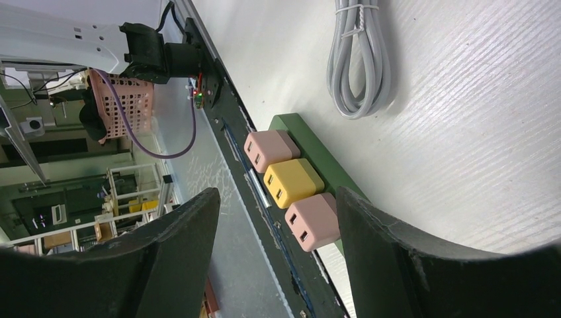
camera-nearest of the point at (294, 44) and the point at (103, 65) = point at (294, 44)
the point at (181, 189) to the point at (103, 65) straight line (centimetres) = 45
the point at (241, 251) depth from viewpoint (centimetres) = 54
